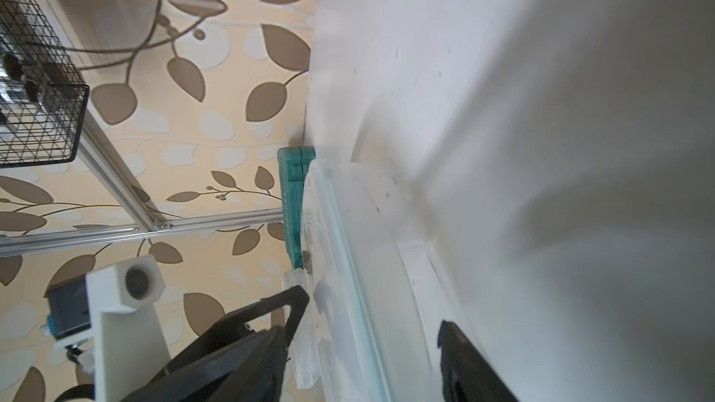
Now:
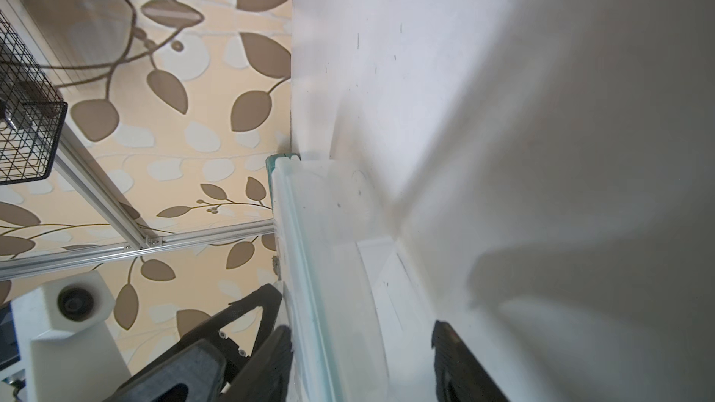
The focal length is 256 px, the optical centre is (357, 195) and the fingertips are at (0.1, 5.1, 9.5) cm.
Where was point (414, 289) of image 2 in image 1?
[442, 290]
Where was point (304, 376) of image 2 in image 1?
[352, 368]
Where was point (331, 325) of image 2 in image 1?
[379, 321]
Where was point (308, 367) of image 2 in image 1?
[357, 360]
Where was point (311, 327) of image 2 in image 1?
[360, 324]
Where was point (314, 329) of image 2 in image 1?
[363, 325]
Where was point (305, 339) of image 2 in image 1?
[353, 335]
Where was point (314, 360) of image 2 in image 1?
[364, 354]
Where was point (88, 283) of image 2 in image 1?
[146, 266]
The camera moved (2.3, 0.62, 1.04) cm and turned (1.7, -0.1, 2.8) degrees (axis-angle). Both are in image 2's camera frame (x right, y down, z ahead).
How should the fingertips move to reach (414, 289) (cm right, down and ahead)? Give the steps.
In image 1: (442, 290)
Lens distortion: small
Corrected for the turn = (442, 290) rotated by (-1.7, 0.1, -2.8) degrees = (448, 294)
Parallax in x = 448 - 414 = 34 px
Pixels from centre = 448 - 357 = 91 px
Depth = (focal length * move right - pixels from centre * move ahead) / parallax = (256 * 2.3 - 91 * 1.04) / 34 = (588.8 - 94.64) / 34 = 494.16 / 34 = 14.5 cm
Right of the camera ≈ 3.2 cm
Down from the camera ≈ 5.0 cm
From the fingertips = (right, down, depth) - fingertips = (3.2, 5.0, 14.5) - (0.1, 5.1, 9.5) = (3.1, -0.1, 5.0) cm
Between the fingers? no
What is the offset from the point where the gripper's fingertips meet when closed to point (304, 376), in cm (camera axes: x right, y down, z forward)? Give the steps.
In image 1: (352, 368)
Lens distortion: small
Corrected for the turn = (352, 368) rotated by (-1.7, 0.1, -2.8) degrees = (361, 379)
Parallax in x = 361 - 304 = 57 px
Pixels from centre = 361 - 357 = 4 px
Depth = (focal length * move right - pixels from centre * move ahead) / parallax = (256 * 2.3 - 4 * 1.04) / 57 = (588.8 - 4.16) / 57 = 584.64 / 57 = 10.3 cm
Right of the camera ≈ -2.2 cm
Down from the camera ≈ 6.8 cm
From the fingertips = (right, down, depth) - fingertips = (-2.2, 6.8, 10.3) - (0.1, 5.1, 9.5) = (-2.3, 1.7, 0.8) cm
Between the fingers? no
